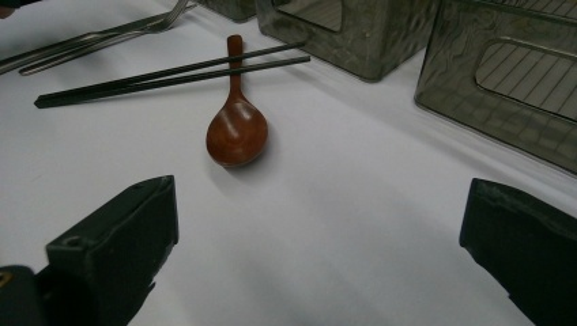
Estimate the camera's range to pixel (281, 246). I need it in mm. 154mm
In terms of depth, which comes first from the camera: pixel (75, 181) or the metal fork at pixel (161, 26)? pixel (75, 181)
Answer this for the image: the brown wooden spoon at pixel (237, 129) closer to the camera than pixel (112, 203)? no
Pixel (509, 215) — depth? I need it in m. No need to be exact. 0.07m
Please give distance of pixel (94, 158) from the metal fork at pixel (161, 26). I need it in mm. 201mm
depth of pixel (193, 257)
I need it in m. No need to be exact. 0.15m
